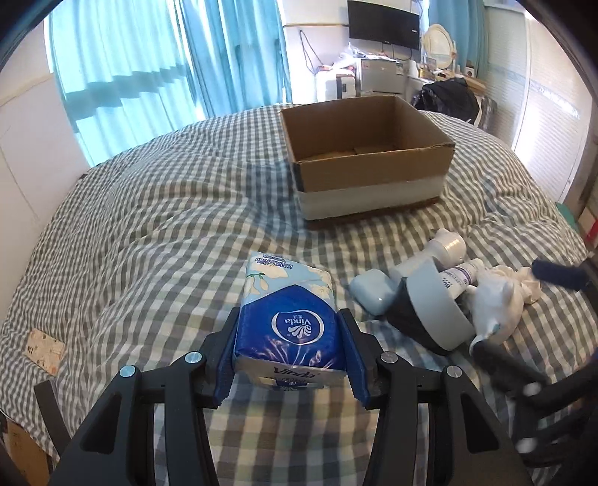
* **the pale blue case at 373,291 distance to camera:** 210 mm.
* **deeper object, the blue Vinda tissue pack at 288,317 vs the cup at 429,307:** The cup.
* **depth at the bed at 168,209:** 299 mm.
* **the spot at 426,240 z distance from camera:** 249 mm.
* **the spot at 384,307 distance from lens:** 201 mm.
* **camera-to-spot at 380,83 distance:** 1370 mm.
